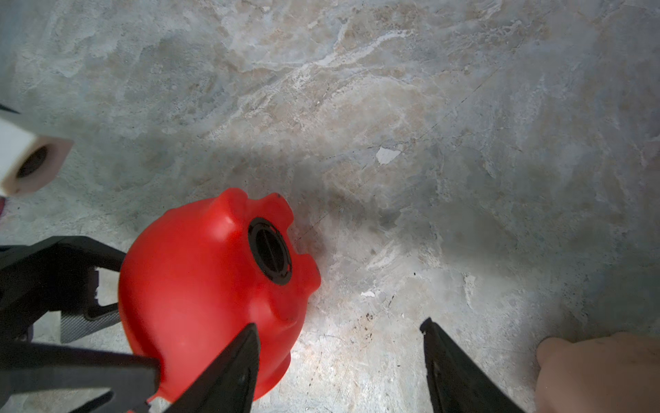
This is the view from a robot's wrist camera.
For this image, is the camera closer to point column 205, row 27 or not, when compared with point column 405, row 278? No
What's nearer the camera in this picture, point column 235, row 73 or point column 514, row 137? Point column 514, row 137
What distance is point column 589, row 310 from the camera at? Roughly 17.8 centimeters
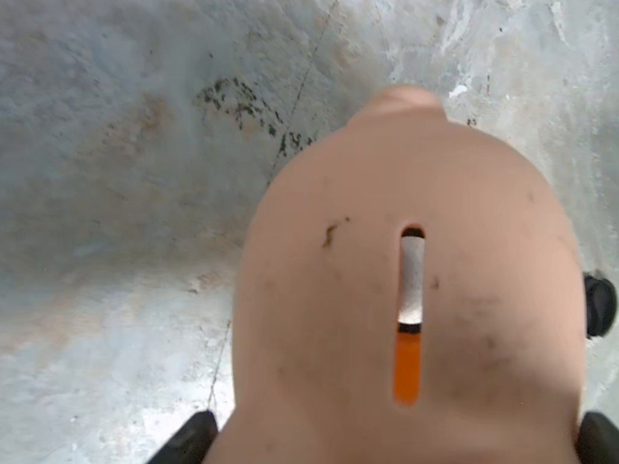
For this image, is the camera closer to point column 424, row 154 or not, when compared with point column 37, row 434? Yes
What's nearer the camera in this picture, point column 512, row 337 or point column 124, row 461? Point column 512, row 337
What distance is point column 548, row 78 from the camera at? Roughly 20.4 centimeters
